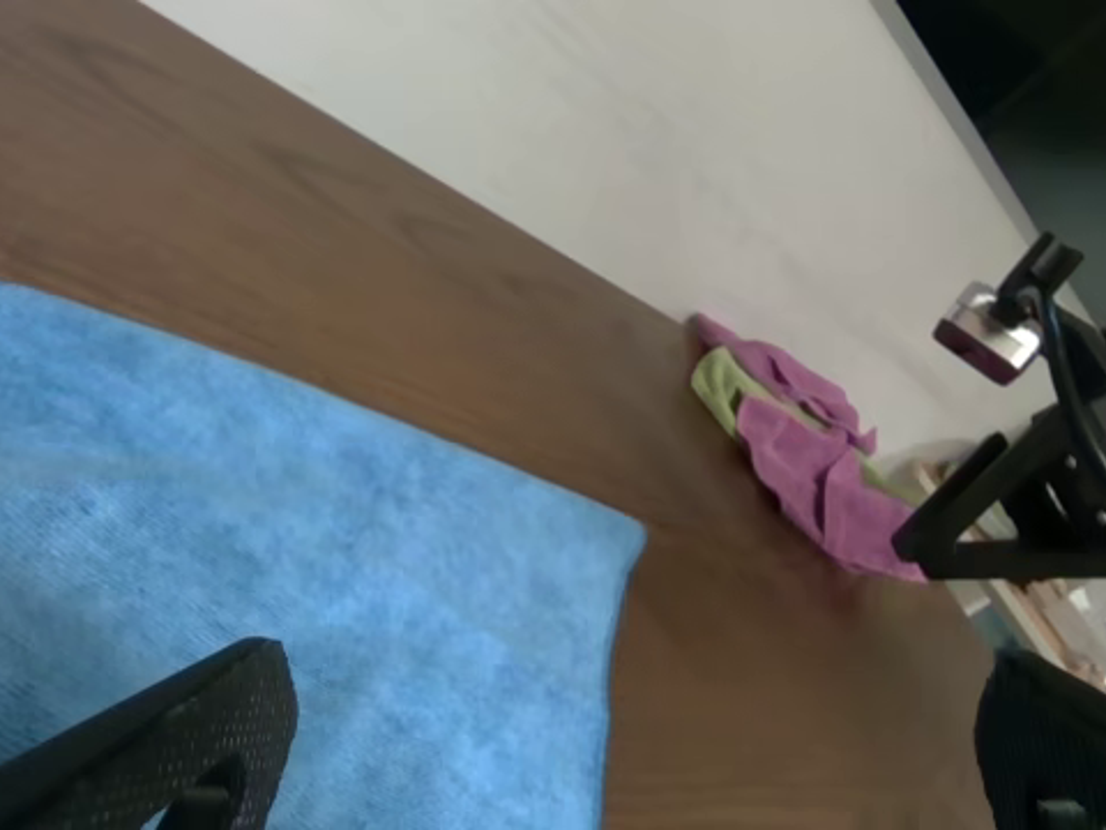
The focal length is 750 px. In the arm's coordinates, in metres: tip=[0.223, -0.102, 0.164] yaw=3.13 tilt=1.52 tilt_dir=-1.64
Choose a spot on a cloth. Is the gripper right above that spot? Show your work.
Cloth: at (155, 506)
Where the gripper would land: below the image
Error right in the image ≈ -0.064 m
Error up in the image ≈ 0.132 m
Image right, in the arm's axes = (cos(yaw), sin(yaw)) = (cos(3.13), sin(3.13)) = (-1.000, 0.012)
Image up, in the arm's axes = (-sin(yaw), cos(yaw)) = (-0.012, -1.000)
Move = error right × image right + error up × image up = -0.064 × (-1.000, 0.012) + 0.132 × (-0.012, -1.000) = (0.062, -0.133) m
Goal = tip + move = (0.223, -0.102) + (0.062, -0.133) = (0.285, -0.235) m
Length of the move = √(0.062² + (-0.133)²) = 0.147 m
Lined up (within 0.02 m)? 0.147 ≥ 0.02, so no
